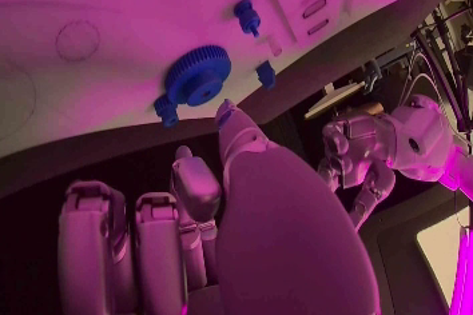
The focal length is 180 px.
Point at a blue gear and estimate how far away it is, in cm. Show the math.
Position in the image: (199, 75)
Edges: (167, 94), (229, 59)
Span in pixels = √((229 - 167)² + (94 - 59)²) = 71 px
True span ≈ 5.5 cm
Distance = focal length · true span / span in pixels = 180 · 5.5 / 71 = 13.9 cm
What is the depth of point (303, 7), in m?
0.112
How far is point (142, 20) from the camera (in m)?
0.074
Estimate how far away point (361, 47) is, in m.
0.286
